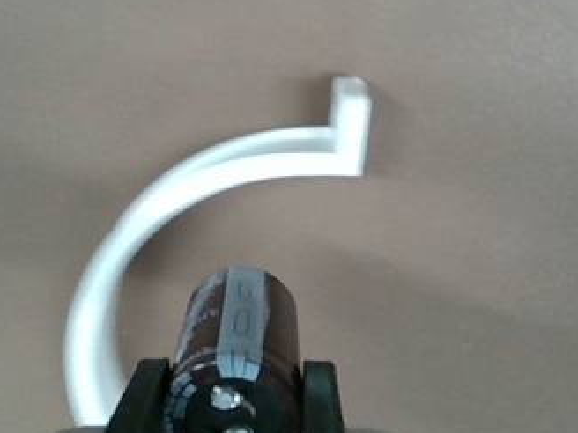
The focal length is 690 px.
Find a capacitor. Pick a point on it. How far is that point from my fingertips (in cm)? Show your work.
Where the fingertips would meet: pixel (234, 425), depth ≈ 16.4 cm
Capacitor: pixel (233, 405), depth ≈ 14.2 cm
Forward = object depth - fingertip depth = 14.2 - 16.4 = -2.2 cm
Right of the fingertips ≈ 0.1 cm
Down from the fingertips ≈ -1.3 cm
Total distance = √(forward² + right² + down²) = √((-2.2)² + 0.1² + (-1.3)²) = 2.6 cm
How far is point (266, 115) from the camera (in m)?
0.23
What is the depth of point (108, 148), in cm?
23.1
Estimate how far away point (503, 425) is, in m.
0.26
